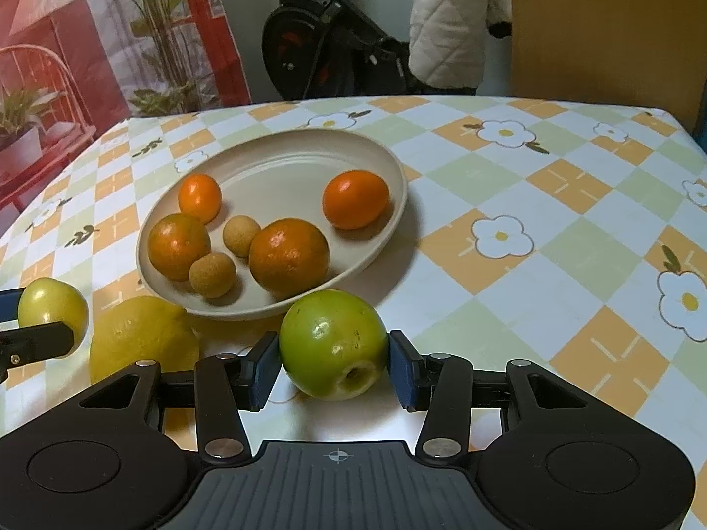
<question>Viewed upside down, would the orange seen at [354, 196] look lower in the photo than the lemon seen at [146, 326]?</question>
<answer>yes</answer>
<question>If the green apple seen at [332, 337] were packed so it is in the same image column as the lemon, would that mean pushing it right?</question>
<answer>no</answer>
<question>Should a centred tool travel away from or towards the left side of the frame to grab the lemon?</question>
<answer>towards</answer>
